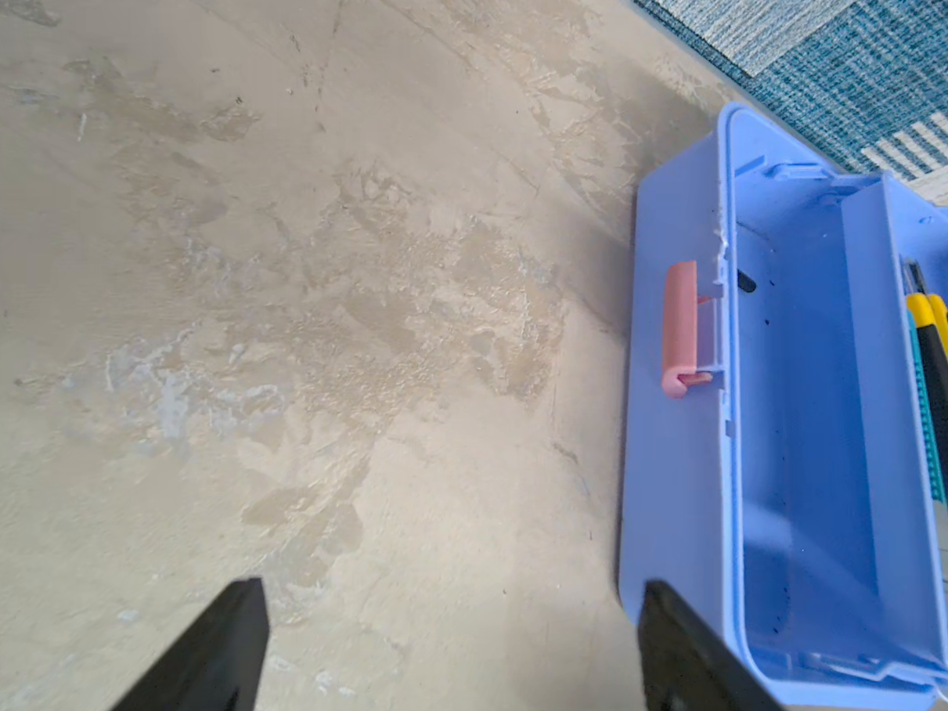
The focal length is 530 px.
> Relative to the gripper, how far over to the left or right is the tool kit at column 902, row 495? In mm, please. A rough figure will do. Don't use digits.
Two hundred fourteen millimetres right
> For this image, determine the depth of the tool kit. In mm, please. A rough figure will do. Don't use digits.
Two hundred forty-five millimetres
